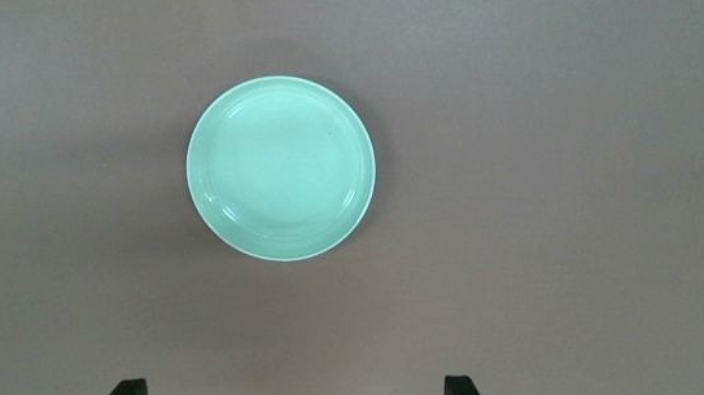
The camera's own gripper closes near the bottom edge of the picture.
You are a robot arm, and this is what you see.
### Give me the fingertip distance to the mint green plate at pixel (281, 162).
A: 60.6 cm B: 26.3 cm C: 39.9 cm
C

